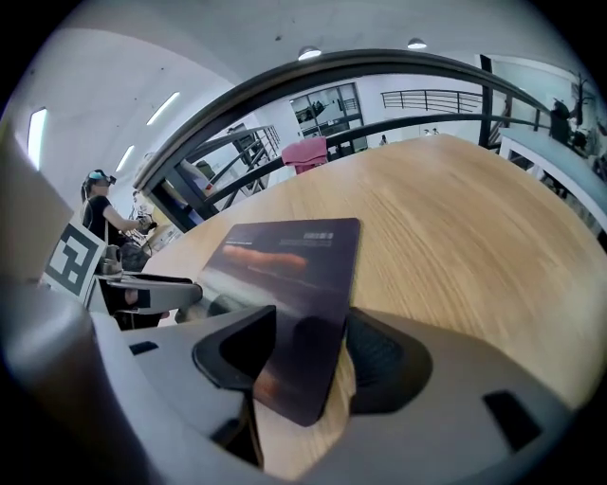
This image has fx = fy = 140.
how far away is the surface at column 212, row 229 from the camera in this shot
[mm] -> It's 304 millimeters away.
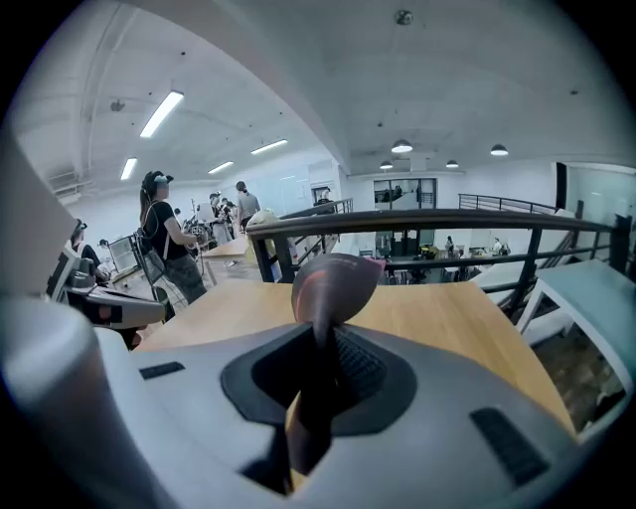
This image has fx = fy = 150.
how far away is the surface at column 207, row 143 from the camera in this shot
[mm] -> It's 3753 millimeters away.
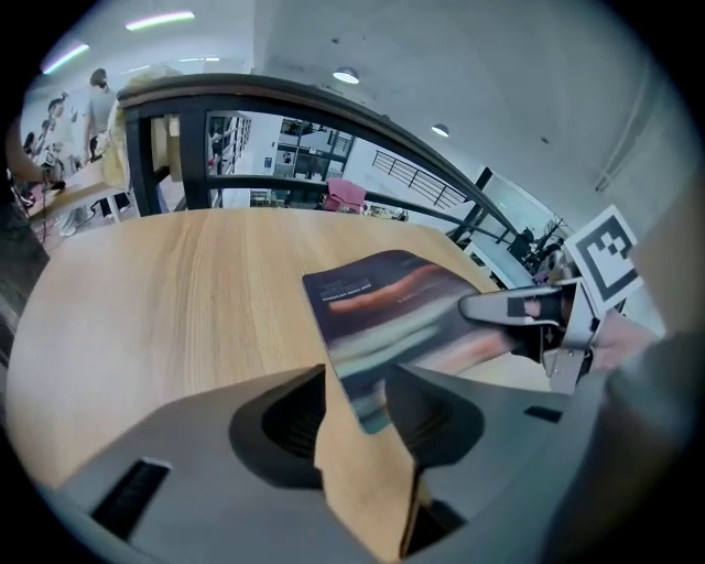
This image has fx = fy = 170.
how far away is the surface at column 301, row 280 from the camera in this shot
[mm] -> It's 215 millimeters away.
